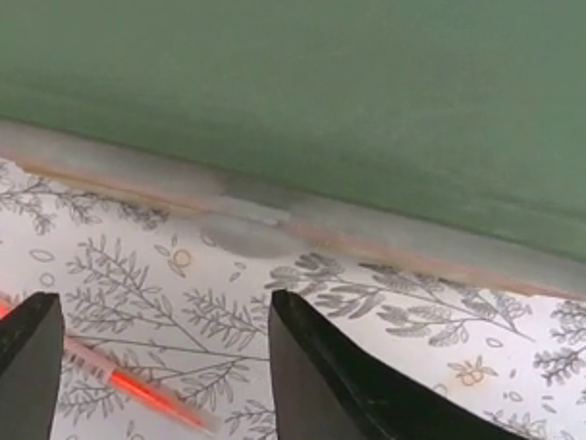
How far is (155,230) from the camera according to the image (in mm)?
335

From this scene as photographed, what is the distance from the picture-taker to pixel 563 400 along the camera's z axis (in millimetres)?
336

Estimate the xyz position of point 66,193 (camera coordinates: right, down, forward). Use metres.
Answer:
(-0.103, -0.012, 0.335)

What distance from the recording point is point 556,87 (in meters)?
0.116

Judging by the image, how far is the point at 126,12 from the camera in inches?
4.53

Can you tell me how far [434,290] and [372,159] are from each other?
0.231 metres

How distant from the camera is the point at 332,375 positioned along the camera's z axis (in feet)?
0.334

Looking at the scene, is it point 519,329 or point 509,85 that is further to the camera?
point 519,329

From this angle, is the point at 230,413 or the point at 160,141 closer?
the point at 160,141

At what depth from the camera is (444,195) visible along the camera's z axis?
0.116 meters

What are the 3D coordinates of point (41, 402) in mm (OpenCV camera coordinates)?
(-42, 31, 123)

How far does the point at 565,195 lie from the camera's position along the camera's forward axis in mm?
116

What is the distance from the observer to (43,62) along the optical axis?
115 millimetres

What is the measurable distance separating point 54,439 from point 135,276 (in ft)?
0.267

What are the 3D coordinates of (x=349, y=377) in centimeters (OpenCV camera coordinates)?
(0.7, 2.0, 10.1)

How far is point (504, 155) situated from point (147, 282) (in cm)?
24.1

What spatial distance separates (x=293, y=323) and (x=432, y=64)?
1.80 inches

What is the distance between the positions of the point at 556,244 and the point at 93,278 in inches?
9.93

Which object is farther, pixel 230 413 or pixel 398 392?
pixel 230 413

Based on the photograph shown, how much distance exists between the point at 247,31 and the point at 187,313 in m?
0.233

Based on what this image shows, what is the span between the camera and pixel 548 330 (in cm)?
33.8
